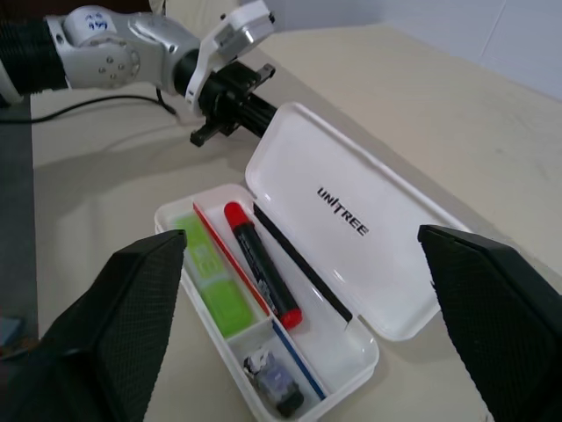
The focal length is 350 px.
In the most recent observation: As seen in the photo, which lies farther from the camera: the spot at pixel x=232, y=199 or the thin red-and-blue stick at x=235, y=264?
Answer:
The spot at pixel x=232, y=199
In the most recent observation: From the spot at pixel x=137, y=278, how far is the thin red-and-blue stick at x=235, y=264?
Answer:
Approximately 8.0 inches
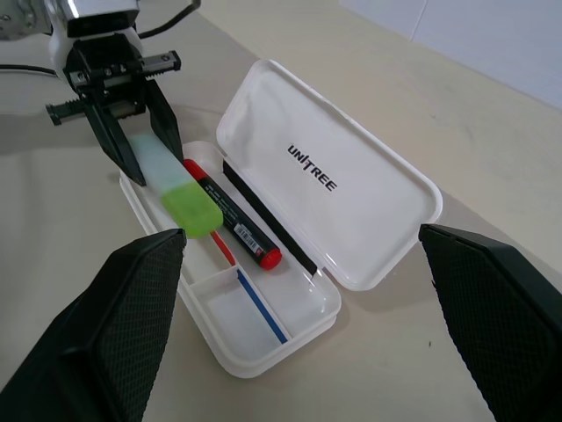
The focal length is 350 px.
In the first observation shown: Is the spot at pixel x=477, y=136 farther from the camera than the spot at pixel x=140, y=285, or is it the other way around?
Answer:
The spot at pixel x=477, y=136
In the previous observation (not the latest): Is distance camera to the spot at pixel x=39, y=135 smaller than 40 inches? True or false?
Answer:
True
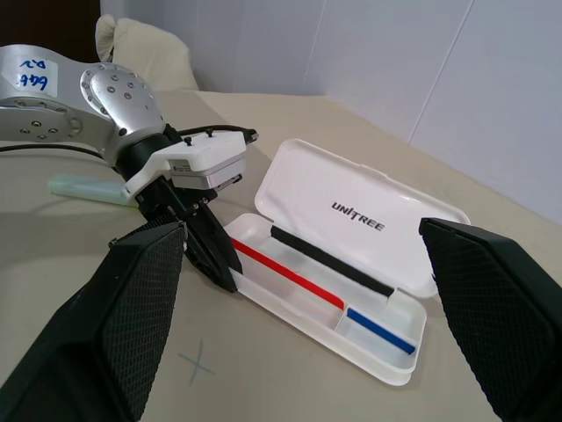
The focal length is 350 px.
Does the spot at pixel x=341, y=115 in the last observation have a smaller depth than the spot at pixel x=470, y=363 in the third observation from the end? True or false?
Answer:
False
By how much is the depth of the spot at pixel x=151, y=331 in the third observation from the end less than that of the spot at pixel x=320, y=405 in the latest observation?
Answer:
6.2 inches
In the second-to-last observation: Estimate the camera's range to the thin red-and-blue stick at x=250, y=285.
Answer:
Approximately 9.1 inches
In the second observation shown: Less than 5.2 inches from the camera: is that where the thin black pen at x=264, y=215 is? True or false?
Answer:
False
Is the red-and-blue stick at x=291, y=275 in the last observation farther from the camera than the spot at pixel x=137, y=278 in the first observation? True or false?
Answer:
True
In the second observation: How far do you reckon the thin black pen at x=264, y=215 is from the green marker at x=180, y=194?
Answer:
Approximately 3.1 inches
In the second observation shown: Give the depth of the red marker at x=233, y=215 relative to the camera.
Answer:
Approximately 10.5 inches
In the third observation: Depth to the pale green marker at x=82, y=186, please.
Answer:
Approximately 13.3 inches
